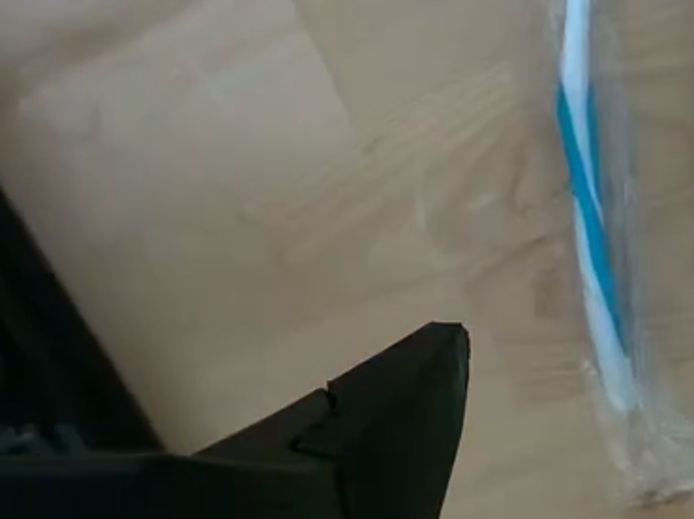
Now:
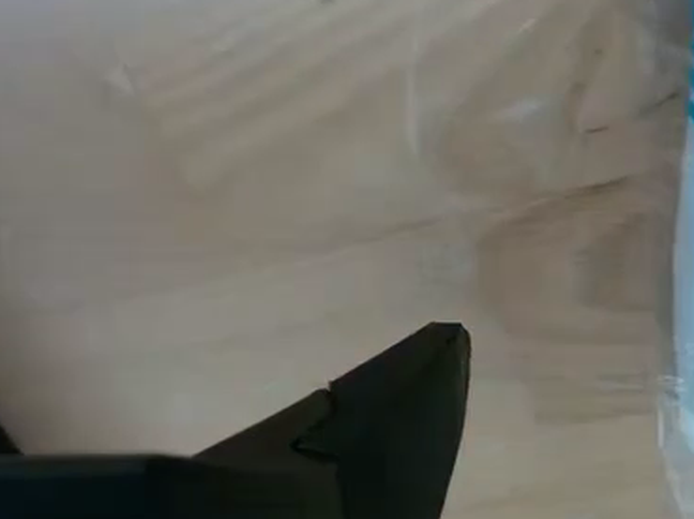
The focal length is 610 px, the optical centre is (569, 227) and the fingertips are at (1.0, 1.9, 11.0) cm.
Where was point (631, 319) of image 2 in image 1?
[569, 323]
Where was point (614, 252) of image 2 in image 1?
[550, 281]
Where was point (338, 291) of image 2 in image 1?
[383, 326]
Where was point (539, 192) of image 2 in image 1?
[500, 248]
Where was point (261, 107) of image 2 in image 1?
[332, 215]
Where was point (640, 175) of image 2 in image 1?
[557, 231]
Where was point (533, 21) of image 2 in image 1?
[483, 149]
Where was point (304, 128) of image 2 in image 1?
[358, 225]
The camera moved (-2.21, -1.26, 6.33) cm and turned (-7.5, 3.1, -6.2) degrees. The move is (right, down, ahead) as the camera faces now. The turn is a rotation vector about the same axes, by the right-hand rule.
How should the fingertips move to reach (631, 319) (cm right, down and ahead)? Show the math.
Same point in image 1: (569, 323)
Lens distortion: small
With the camera's turn undone = (569, 323) rotated by (7.5, -3.1, 6.2) degrees = (530, 240)
Parallax in x = 530 - 631 = -101 px
Pixels from centre = 530 - 569 = -39 px
Depth = (focal length × move right - pixels from centre × move ahead) / parallax = (610 × (-2.21) - (-39) × 6.33) / (-101) = (-1348.1 - (-246.87)) / (-101) = -1101.23 / (-101) = 10.9 cm
Right of the camera = (x - centre x) × depth / focal length = (631 - 569) × 10.9 / 610 = 1.1 cm
Down from the camera = (y - centre y) × depth / focal length = (319 - 227) × 10.9 / 610 = 1.6 cm
Offset = (right, down, depth) - fingertips = (1.1, 1.6, 10.9) - (1.0, 1.9, 11.0) = (0.1, -0.3, -0.1) cm
Would closing now pinch that exact spot? yes
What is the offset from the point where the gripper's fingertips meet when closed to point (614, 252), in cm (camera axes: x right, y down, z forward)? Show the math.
Same point in image 1: (550, 281)
Lens distortion: small
With the camera's turn undone = (550, 281) rotated by (7.5, -3.1, 6.2) degrees = (516, 197)
Parallax in x = 516 - 614 = -98 px
Pixels from centre = 516 - 569 = -53 px
Depth = (focal length × move right - pixels from centre × move ahead) / parallax = (610 × (-2.21) - (-53) × 6.33) / (-98) = (-1348.1 - (-335.49)) / (-98) = -1012.61 / (-98) = 10.3 cm
Right of the camera = (x - centre x) × depth / focal length = (614 - 569) × 10.3 / 610 = 0.8 cm
Down from the camera = (y - centre y) × depth / focal length = (252 - 227) × 10.3 / 610 = 0.4 cm
Offset = (right, down, depth) - fingertips = (0.8, 0.4, 10.3) - (1.0, 1.9, 11.0) = (-0.2, -1.5, -0.7) cm
Would closing now pinch that exact spot? maybe
